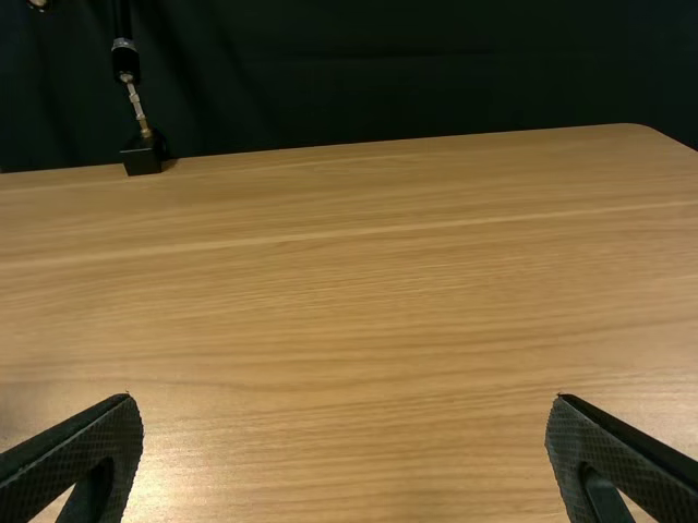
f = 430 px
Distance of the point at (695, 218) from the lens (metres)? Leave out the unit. 0.404
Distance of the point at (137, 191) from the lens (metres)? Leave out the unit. 0.523
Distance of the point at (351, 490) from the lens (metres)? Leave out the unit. 0.220
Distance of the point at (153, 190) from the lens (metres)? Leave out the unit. 0.523
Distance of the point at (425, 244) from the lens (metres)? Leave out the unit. 0.395
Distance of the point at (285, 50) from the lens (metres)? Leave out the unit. 0.637
